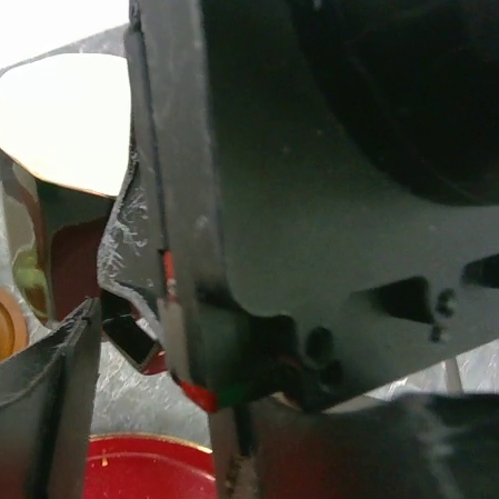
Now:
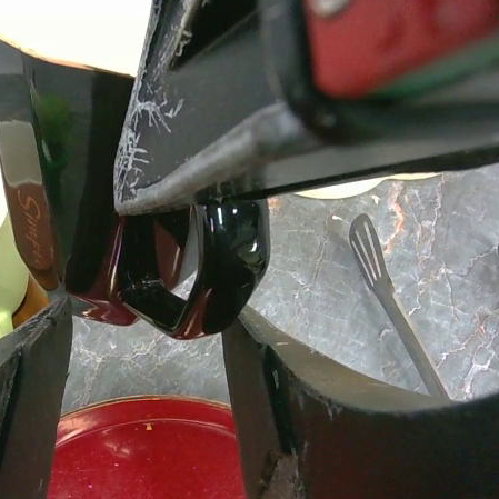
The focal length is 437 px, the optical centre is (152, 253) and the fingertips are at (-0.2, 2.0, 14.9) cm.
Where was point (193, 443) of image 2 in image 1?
[145, 475]
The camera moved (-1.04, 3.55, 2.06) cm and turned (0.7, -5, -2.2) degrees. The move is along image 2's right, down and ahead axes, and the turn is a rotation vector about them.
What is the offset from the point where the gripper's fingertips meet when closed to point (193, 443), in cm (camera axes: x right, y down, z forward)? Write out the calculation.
Same point in image 1: (145, 475)
Lens distortion: small
Without the rotation = (145, 475) rotated by (-0.7, 5, 2.2) degrees = (175, 482)
Parallax in y = 482 - 443 = 39 px
Pixels from centre = 482 - 253 = 229 px
Depth = (focal length × move down - pixels from centre × move ahead) / parallax = (437 × 3.55 - 229 × 2.06) / 39 = (1551.35 - 471.74) / 39 = 1079.61 / 39 = 27.7 cm
Right of the camera ≈ 2.7 cm
Down from the camera ≈ 12.2 cm
Offset = (right, down, depth) - fingertips = (2.7, 12.2, 27.7) - (-0.2, 2.0, 14.9) = (2.9, 10.2, 12.8) cm
Between the fingers? no
